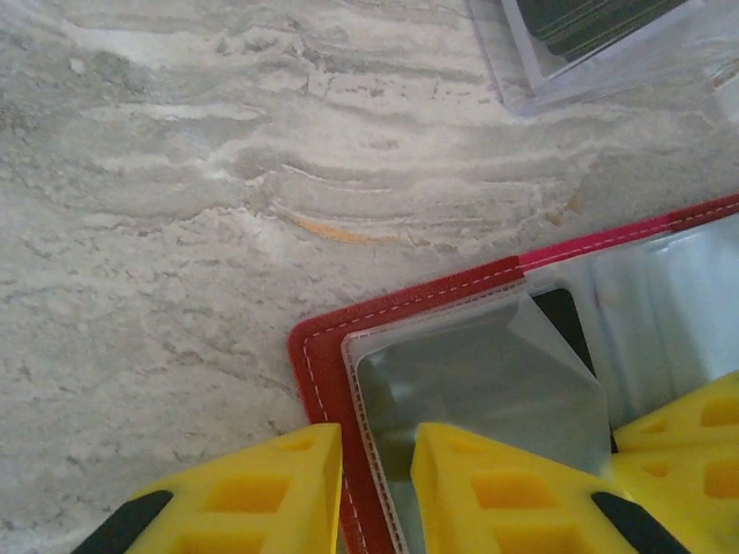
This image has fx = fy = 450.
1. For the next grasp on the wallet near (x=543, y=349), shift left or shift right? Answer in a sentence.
To center on the wallet near (x=543, y=349), the arm must translate right.
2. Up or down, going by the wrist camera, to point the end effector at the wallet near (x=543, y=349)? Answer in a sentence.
In this camera frame, the fingers aim at the wallet near (x=543, y=349) once they move up.
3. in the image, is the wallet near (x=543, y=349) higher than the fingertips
Yes.
